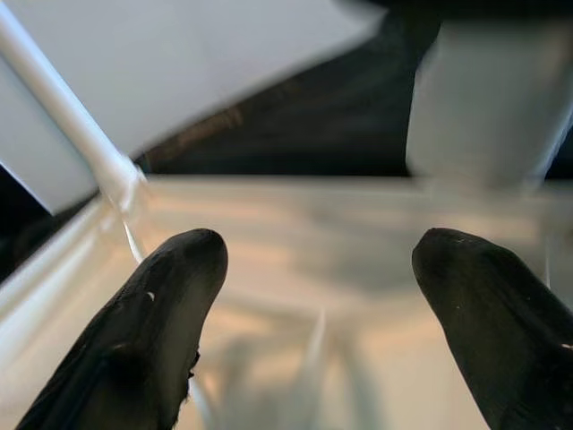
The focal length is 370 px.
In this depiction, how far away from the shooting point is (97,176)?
1.389 ft

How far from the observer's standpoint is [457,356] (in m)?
0.084

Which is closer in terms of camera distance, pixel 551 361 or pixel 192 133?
pixel 551 361

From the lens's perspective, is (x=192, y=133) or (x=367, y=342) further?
(x=192, y=133)

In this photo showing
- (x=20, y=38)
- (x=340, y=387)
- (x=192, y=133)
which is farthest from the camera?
(x=192, y=133)

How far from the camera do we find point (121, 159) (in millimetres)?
428

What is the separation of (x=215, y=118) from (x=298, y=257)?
33.5 cm

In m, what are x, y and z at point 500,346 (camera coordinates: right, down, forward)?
(0.039, 0.025, 0.067)

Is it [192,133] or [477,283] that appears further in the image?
[192,133]

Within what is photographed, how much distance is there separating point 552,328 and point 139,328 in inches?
2.68

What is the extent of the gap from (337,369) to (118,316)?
167 mm

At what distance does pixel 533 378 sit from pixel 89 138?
45.0 centimetres

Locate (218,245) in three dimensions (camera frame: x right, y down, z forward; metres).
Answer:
(-0.019, 0.008, 0.096)

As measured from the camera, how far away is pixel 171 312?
6.7 cm

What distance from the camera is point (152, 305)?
6.5 cm

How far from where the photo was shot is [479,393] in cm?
7.5

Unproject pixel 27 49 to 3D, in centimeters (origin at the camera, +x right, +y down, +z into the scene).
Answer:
(-25.8, -16.1, 35.0)

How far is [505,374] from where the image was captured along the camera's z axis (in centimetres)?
6.6

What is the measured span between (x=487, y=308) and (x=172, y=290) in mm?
62

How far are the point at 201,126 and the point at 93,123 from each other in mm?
150

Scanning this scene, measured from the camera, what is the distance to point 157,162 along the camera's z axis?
47.7 cm

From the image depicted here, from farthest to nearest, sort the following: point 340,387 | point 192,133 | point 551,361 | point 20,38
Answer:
1. point 192,133
2. point 20,38
3. point 340,387
4. point 551,361

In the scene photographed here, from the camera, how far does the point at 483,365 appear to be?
2.88 inches
